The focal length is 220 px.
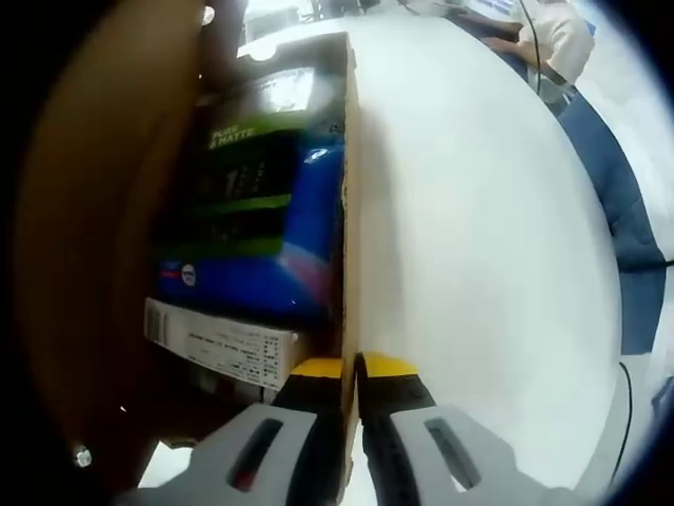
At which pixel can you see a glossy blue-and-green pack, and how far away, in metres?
(258, 200), 0.108 metres

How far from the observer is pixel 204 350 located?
9.1 cm

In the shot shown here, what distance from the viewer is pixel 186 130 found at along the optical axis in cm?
13.1

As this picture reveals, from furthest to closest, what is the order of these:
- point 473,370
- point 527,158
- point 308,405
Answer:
point 527,158
point 473,370
point 308,405

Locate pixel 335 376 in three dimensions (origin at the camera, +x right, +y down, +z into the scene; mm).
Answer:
(-5, 50, 83)

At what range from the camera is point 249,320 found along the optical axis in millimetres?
99

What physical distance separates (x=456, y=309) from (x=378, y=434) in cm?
11.2

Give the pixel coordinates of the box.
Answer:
(352, 215)

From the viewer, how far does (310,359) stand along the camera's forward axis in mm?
96

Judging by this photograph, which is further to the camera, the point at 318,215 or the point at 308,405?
the point at 318,215

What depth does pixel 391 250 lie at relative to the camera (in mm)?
156

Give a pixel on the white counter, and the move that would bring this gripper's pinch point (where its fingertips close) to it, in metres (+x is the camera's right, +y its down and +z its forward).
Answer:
(484,232), offset (0.110, -0.069, 0.026)

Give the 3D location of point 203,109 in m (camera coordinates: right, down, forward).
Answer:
(-0.133, -0.135, 0.139)

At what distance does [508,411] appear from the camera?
111 millimetres

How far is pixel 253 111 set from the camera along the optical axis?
0.126 meters

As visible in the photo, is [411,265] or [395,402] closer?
[395,402]

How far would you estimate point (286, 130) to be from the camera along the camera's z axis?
0.118 m

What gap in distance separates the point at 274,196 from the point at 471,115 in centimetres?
22.4

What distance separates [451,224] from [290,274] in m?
0.123

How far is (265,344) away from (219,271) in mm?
47
